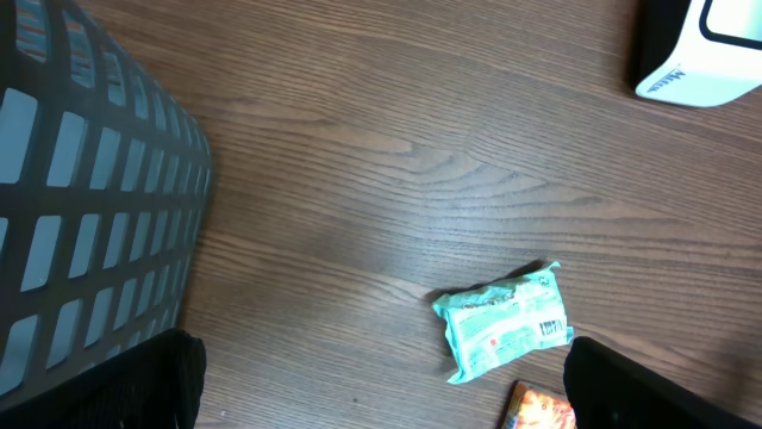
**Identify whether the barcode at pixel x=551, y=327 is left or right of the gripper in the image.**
Right.

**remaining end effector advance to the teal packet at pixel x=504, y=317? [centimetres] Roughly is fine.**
19 centimetres.

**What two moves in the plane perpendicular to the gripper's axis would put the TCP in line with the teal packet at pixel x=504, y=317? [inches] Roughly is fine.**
Right by 4 inches, down by 6 inches.

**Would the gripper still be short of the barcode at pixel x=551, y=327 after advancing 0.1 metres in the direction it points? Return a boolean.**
True

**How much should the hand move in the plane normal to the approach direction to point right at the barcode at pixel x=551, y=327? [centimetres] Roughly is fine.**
Right by 15 centimetres, down by 17 centimetres.

